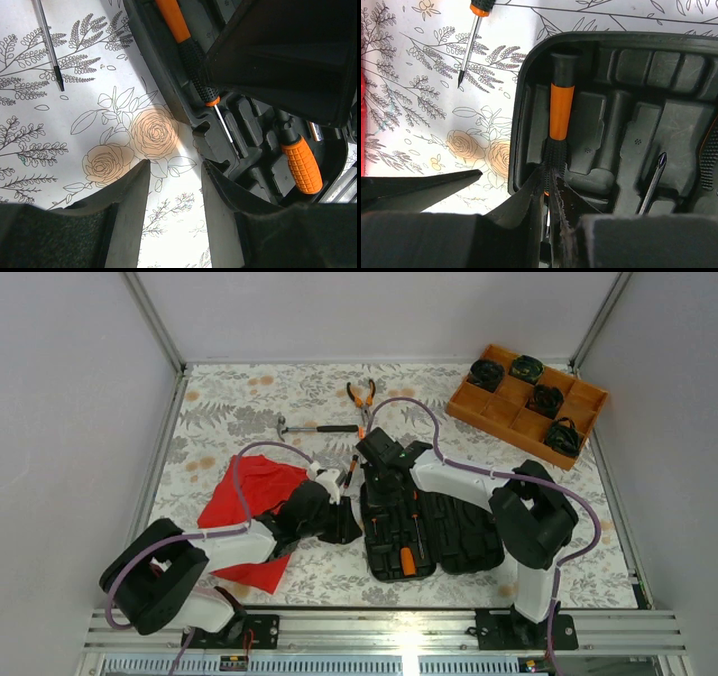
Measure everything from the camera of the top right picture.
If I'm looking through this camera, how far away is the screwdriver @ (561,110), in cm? 13.1
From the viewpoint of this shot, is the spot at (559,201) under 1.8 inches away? no
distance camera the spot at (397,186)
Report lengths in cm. 15.0
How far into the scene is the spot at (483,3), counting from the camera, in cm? 13.5
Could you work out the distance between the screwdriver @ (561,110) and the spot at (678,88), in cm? 6.3
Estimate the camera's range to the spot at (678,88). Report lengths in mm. 128
